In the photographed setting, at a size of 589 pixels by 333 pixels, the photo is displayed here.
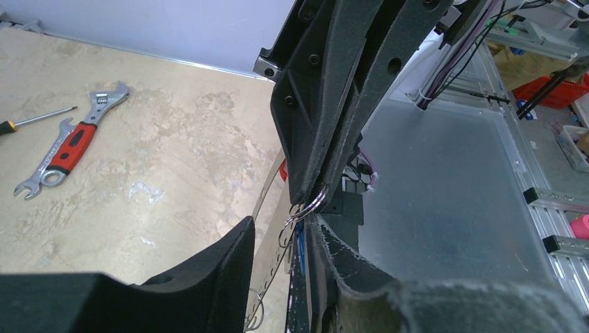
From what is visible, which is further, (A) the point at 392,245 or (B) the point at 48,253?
(A) the point at 392,245

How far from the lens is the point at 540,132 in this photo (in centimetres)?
211.5

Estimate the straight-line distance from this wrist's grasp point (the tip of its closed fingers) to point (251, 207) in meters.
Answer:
0.396

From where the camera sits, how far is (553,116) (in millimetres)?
2277

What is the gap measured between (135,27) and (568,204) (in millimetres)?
1073

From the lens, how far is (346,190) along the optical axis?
58.4 cm

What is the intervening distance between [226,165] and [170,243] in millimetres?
173

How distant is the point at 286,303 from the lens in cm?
45.7

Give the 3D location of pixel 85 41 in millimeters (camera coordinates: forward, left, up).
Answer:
(742, 534, 316)

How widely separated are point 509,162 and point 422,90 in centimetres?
27.3

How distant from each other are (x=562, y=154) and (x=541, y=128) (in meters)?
0.233

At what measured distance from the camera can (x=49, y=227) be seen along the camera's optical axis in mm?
451

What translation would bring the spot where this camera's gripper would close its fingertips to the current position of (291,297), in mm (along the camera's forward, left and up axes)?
(313, 3, -176)

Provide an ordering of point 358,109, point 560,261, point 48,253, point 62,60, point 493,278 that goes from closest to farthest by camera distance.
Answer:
point 358,109, point 48,253, point 493,278, point 560,261, point 62,60

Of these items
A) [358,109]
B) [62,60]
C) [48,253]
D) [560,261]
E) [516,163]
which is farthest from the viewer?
[516,163]

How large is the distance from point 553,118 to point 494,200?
2266 millimetres

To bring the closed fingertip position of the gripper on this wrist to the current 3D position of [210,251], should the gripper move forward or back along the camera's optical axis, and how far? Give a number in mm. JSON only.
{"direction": "back", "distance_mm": 50}

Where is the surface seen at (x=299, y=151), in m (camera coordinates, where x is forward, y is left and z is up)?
(0.160, 0.000, 0.009)

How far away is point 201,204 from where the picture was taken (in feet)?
1.705

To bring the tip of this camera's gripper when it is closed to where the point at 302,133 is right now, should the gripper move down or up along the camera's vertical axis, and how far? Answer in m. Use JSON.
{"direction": "up", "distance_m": 0.043}

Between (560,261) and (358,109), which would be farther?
(560,261)

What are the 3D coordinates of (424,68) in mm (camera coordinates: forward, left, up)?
(720, -306, 240)

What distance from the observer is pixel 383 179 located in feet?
2.035

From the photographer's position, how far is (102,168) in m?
0.521

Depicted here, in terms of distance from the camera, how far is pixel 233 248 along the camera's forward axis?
3.91 inches

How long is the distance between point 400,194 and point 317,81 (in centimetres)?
49.2
